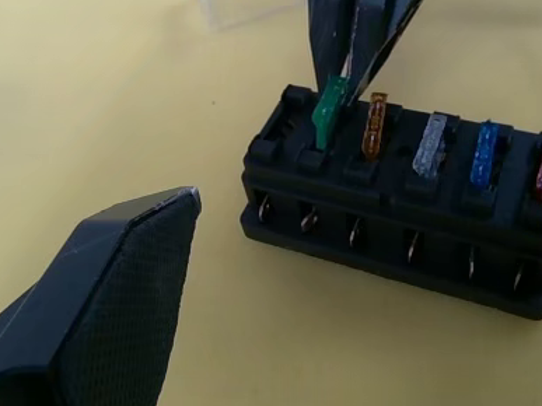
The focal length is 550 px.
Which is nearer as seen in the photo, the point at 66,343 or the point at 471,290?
the point at 66,343

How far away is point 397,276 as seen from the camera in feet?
0.542

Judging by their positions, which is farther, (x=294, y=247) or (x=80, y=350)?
(x=294, y=247)

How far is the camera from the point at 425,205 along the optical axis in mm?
147

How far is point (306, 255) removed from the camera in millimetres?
179

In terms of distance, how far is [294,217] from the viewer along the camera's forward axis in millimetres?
176

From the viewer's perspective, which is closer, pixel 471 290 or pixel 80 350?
pixel 80 350

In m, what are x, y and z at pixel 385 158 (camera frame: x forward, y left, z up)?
(0.157, -0.033, 0.013)

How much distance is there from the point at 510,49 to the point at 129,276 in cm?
18.7

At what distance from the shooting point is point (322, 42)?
15.2 centimetres

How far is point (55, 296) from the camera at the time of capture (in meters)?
0.067

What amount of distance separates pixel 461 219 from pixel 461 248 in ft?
0.038

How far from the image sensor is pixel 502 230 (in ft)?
0.455

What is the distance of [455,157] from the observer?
153mm

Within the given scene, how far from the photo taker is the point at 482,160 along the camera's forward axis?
143 mm

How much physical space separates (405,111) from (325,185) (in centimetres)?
3.4

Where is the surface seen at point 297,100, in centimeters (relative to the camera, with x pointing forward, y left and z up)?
(17.4, -0.8, 3.3)

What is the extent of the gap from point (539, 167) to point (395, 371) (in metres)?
0.068

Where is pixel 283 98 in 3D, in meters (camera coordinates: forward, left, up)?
(0.177, -0.004, 0.034)

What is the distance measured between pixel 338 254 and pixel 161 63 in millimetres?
131
